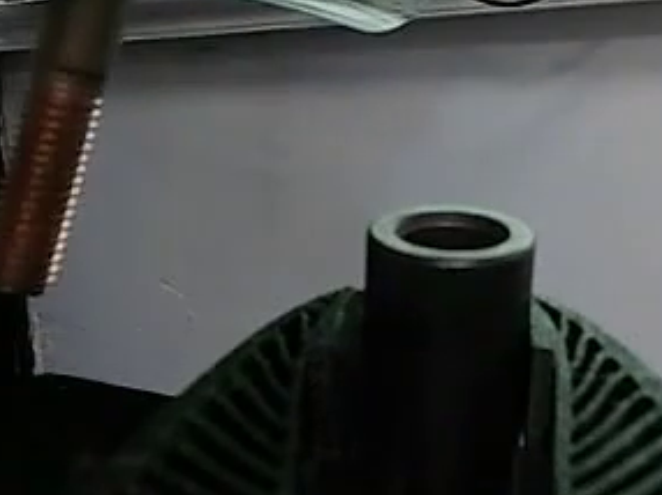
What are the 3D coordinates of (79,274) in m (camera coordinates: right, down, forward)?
(-0.169, 0.017, 0.758)

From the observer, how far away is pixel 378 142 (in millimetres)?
589

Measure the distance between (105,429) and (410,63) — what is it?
1.017 feet

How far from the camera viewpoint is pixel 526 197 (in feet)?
1.77

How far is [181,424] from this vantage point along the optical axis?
0.344 ft

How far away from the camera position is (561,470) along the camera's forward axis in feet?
0.33

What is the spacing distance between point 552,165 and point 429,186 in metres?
0.08

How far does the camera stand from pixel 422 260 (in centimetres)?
11.5

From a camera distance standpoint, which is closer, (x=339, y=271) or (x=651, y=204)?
(x=651, y=204)

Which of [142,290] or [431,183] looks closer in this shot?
[431,183]

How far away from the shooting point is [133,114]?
0.70 m

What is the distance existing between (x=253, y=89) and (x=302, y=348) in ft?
1.74

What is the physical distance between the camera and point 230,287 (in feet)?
2.22

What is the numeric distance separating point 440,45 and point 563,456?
47.2cm

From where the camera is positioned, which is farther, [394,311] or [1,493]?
[1,493]

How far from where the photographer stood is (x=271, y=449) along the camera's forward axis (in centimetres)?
10.4

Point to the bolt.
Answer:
(77, 52)

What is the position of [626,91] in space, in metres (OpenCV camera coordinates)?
(0.144, -0.076, 0.496)

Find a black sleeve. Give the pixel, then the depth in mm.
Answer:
(447,315), 116 mm
